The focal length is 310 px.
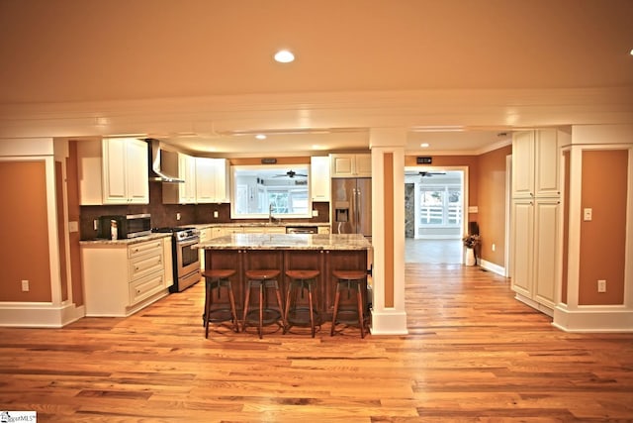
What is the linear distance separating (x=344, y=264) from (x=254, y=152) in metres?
3.81

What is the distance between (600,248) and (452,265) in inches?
132

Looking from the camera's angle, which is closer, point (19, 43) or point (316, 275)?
point (19, 43)

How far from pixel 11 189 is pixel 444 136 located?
568 centimetres

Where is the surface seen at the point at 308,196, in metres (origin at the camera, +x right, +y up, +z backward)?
(-0.18, 0.31, -6.51)

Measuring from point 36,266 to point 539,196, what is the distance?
5.77 m

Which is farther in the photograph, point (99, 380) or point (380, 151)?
point (380, 151)

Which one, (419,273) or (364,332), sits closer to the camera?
(364,332)

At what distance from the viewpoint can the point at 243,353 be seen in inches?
109

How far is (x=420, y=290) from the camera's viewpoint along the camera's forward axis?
465 cm

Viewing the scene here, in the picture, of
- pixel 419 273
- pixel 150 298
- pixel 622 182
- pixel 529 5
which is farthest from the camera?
pixel 419 273

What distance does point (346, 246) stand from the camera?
3203 millimetres

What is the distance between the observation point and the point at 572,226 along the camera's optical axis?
312 centimetres

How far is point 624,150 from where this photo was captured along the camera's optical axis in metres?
3.06

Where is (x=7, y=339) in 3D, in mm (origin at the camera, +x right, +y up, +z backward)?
(-3082, -1272, -3107)

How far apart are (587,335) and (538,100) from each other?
2.35 meters

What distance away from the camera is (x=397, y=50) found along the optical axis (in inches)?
89.4

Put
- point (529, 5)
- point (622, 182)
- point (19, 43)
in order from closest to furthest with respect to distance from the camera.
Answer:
point (529, 5)
point (19, 43)
point (622, 182)

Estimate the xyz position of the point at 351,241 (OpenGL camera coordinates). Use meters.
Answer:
(0.40, -0.34, -3.52)

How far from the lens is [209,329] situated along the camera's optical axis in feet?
10.9

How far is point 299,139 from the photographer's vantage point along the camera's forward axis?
5.06m

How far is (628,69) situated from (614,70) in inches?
3.9

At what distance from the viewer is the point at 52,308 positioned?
343cm
